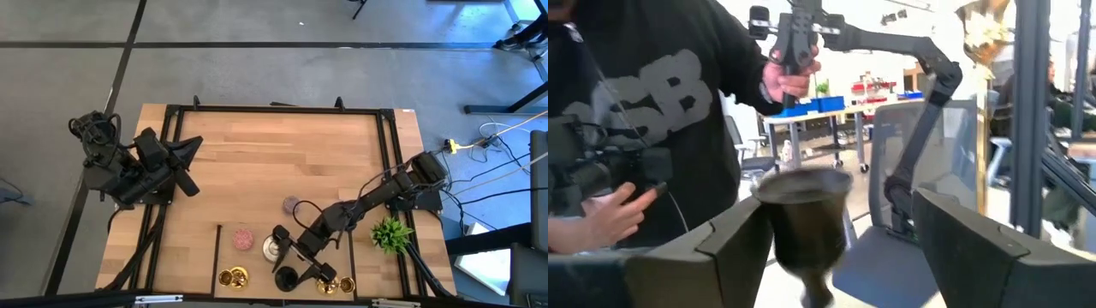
Query: Compared with the jaws, is the black holder near 805,224 on the left or the right?
Result: left
Query: Need depth of the black holder near 805,224 from the camera. Measure in metres. Round it. Just the number.
Result: 0.09
